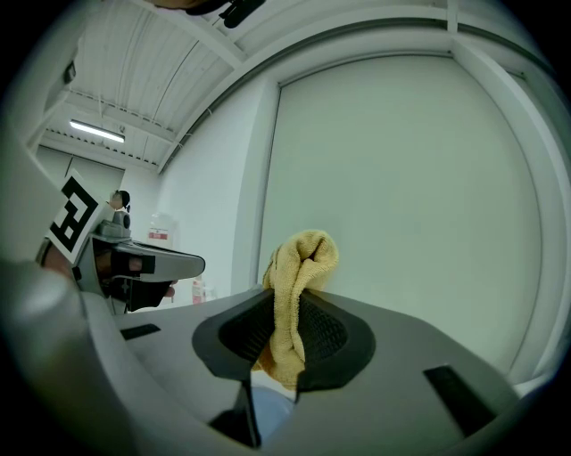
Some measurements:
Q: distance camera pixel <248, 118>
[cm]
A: Approx. 72.6 cm
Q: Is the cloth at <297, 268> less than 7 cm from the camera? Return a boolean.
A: False
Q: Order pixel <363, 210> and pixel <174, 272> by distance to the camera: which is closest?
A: Pixel <174, 272>
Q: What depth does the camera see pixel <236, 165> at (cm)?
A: Approx. 68.8 cm
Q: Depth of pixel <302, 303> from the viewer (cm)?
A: Approx. 9.4 cm
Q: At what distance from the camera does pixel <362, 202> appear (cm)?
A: Approx. 47.7 cm
